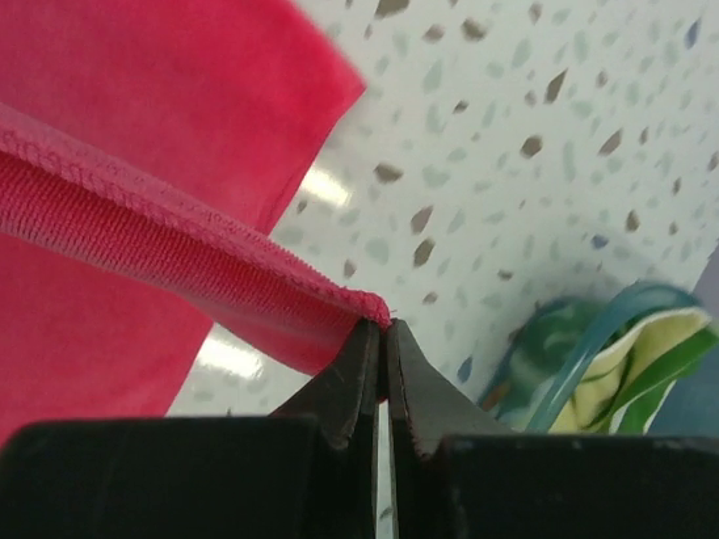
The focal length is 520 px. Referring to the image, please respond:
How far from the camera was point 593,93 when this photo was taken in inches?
14.79

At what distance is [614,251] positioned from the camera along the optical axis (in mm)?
426

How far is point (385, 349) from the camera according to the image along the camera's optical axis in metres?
0.119

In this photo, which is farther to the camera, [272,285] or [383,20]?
[383,20]

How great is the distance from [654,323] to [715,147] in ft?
0.723

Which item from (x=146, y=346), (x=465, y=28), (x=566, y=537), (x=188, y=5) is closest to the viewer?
(x=566, y=537)

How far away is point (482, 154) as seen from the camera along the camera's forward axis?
0.350 m

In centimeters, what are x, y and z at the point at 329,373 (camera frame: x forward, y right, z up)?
(10.0, -0.6, -2.0)

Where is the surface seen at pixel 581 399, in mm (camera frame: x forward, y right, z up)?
(399, 177, -103)

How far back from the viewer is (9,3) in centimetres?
23.4

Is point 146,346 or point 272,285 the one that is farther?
point 146,346

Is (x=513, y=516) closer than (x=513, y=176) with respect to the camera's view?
Yes

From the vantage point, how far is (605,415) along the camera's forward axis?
16.13 inches

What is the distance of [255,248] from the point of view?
0.140m

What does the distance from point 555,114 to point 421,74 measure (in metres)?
0.115

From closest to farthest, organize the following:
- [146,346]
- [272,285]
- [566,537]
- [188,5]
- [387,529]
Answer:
1. [566,537]
2. [387,529]
3. [272,285]
4. [188,5]
5. [146,346]

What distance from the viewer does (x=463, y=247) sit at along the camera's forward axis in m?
0.363

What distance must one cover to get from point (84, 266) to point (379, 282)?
17.1cm

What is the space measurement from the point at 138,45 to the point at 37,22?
0.136 feet

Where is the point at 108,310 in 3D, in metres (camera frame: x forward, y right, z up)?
(0.279, -0.133, -0.021)

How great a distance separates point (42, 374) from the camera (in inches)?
10.80

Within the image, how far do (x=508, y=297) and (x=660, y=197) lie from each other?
17.5cm

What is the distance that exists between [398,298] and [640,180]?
0.239 m
